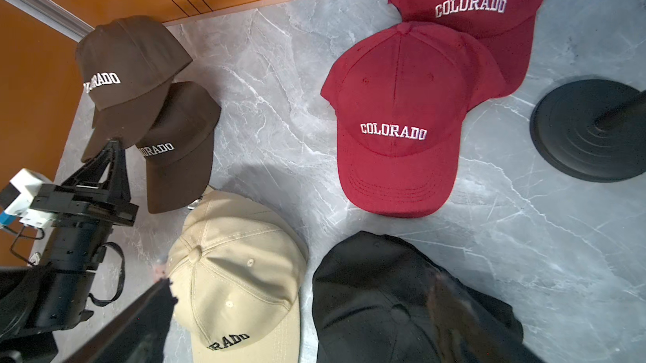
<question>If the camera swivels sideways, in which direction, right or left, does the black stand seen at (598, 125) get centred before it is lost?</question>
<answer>right</answer>
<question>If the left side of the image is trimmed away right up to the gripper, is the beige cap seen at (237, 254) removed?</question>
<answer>yes</answer>
